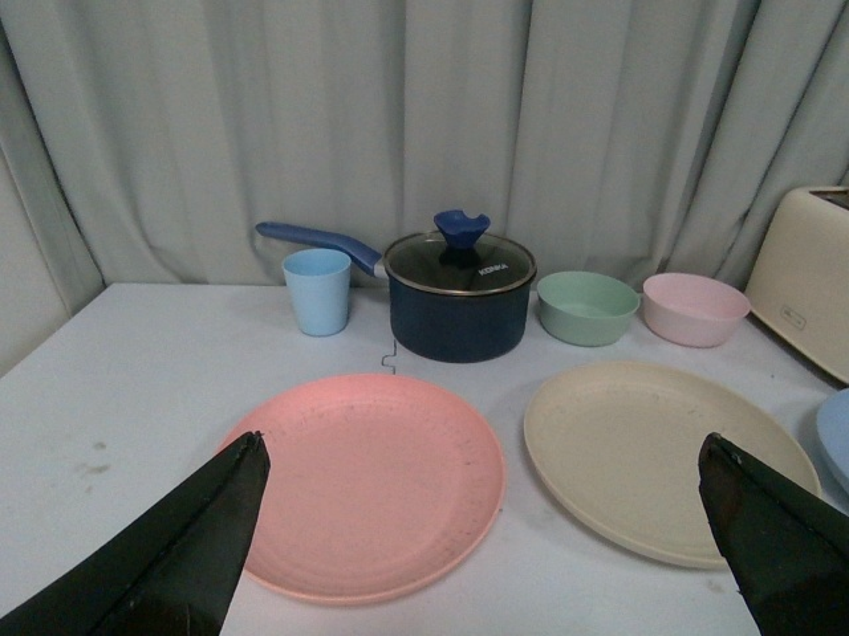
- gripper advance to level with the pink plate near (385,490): 8.6 inches
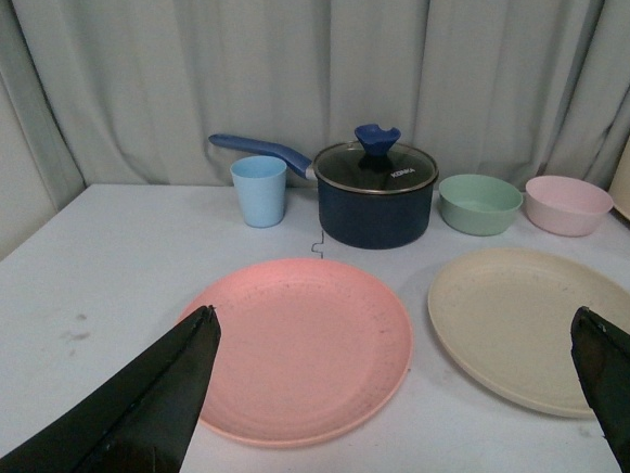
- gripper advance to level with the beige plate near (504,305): 11.3 inches
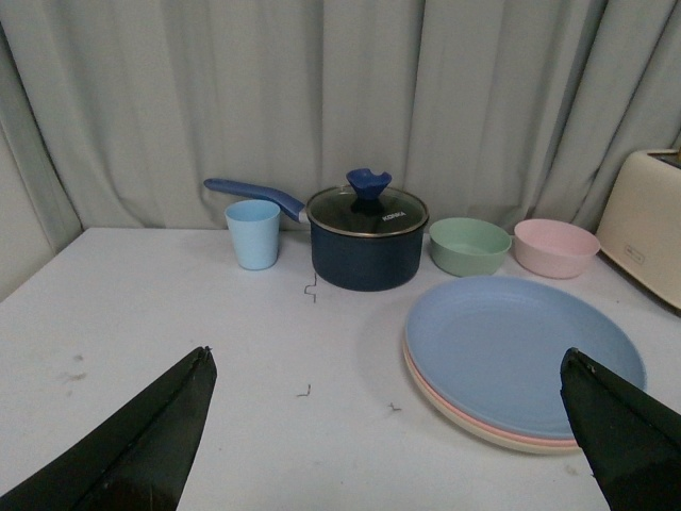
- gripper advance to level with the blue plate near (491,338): 11.7 inches
